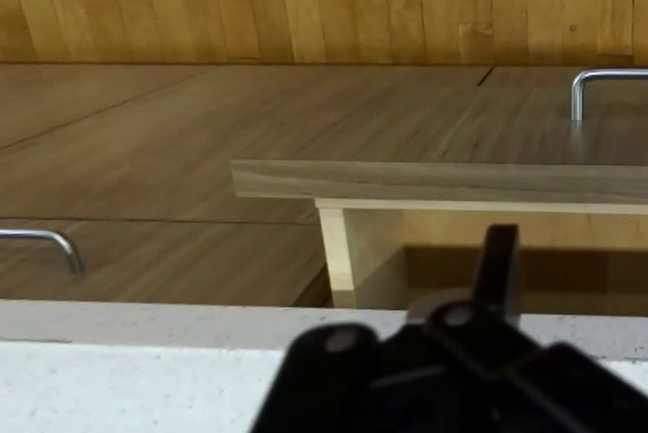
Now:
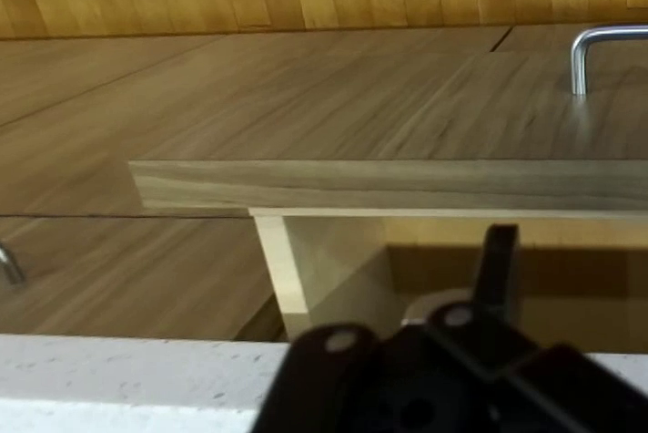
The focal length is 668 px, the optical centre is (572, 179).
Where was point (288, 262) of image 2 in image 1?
[343, 246]
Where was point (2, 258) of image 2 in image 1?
[67, 249]
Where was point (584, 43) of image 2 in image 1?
[582, 81]
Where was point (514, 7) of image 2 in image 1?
[493, 49]
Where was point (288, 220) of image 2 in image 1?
[345, 211]
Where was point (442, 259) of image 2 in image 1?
[452, 257]
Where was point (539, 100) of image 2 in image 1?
[545, 124]
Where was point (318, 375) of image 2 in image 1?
on the gripper
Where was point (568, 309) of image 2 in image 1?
[556, 301]
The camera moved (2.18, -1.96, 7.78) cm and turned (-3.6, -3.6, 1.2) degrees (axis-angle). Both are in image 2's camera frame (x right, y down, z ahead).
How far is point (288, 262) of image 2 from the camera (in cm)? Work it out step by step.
Same point in image 1: (343, 246)
Lens distortion: small
Corrected for the turn = (343, 246) rotated by (3.6, 3.6, -1.2) degrees = (391, 207)
Parallax in x = 391 − 288 = 103 px
Pixels from centre = 391 − 572 = -181 px
Depth = (focal length × move right − pixels from centre × move ahead) ÷ parallax = (668 × 2.18 − (-181) × 7.78) ÷ 103 = (1456.24 − (-1408.18)) ÷ 103 = 2864.42 ÷ 103 = 27.8 cm
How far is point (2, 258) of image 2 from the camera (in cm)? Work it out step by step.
Same point in image 1: (67, 249)
Lens distortion: small
Corrected for the turn = (67, 249) rotated by (3.6, 3.6, -1.2) degrees = (133, 214)
Parallax in x = 133 − 2 = 131 px
Pixels from centre = 133 − 572 = -439 px
Depth = (focal length × move right − pixels from centre × move ahead) ÷ parallax = (668 × 2.18 − (-439) × 7.78) ÷ 131 = (1456.24 − (-3415.42)) ÷ 131 = 4871.66 ÷ 131 = 37.2 cm
